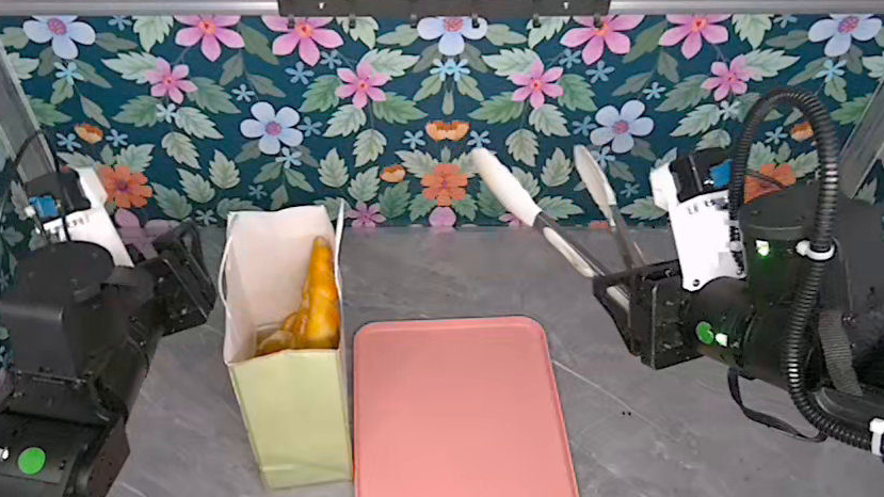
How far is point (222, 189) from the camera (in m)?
1.210
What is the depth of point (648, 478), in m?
0.974
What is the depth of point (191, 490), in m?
0.965
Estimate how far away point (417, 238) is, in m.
1.230
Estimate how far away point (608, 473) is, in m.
0.975
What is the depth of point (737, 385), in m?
0.540
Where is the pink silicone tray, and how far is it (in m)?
(466, 468), 0.972 m
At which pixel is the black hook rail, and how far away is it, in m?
(348, 5), 0.937 m
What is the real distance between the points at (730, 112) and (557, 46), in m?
0.281
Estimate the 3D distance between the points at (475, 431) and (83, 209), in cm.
59.0
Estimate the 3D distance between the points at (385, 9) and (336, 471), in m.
0.560
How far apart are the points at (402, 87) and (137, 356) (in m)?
0.651
